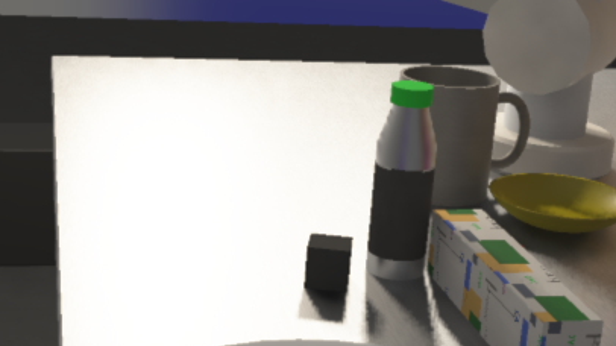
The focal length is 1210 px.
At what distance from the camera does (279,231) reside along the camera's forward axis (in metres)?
0.963

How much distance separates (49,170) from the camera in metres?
2.479

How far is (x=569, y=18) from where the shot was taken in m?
1.099

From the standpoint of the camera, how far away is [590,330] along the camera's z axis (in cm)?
71.6

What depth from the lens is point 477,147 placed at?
1.046 m

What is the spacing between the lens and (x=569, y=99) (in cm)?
114.9

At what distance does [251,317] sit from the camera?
80.1 centimetres
